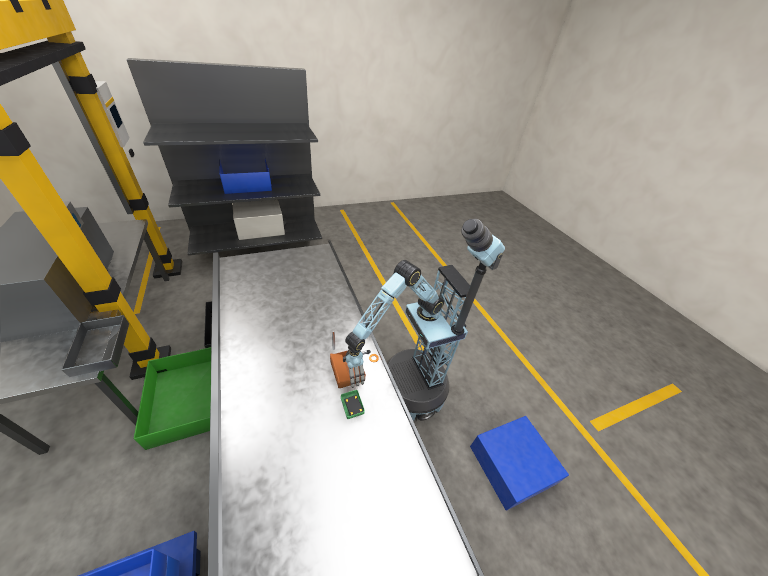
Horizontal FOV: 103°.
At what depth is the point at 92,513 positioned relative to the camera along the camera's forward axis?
6.629 ft

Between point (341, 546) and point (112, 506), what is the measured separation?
5.893 ft

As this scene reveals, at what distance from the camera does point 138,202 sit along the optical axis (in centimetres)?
317.4

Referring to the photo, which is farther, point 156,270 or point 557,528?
point 156,270

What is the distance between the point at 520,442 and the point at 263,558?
193.6cm

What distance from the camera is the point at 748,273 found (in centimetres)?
350.3

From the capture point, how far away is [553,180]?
5.57 m

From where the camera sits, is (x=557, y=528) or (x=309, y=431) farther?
(x=557, y=528)

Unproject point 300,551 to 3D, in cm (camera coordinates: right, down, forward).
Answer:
(-36.2, 114.4, 133.7)

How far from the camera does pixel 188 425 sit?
231.9 cm

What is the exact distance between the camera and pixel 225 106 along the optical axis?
3251 mm

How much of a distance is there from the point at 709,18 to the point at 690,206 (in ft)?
6.70

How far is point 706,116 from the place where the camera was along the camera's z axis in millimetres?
3594

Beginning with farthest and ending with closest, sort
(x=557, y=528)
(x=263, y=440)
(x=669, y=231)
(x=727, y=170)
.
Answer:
(x=669, y=231) → (x=727, y=170) → (x=557, y=528) → (x=263, y=440)

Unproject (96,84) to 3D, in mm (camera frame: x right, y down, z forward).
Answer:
(-2448, -1733, 2622)

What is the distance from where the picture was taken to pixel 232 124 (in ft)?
10.93

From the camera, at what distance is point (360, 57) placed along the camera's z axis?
421.2 cm

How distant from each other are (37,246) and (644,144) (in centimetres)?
649.6

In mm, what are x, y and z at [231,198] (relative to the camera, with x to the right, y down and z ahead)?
(-1653, -970, 3337)

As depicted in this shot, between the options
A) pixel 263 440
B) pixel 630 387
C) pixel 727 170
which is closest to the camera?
pixel 263 440

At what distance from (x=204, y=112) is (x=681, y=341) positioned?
6064mm

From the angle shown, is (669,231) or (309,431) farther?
(669,231)

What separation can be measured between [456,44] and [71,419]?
20.345 feet
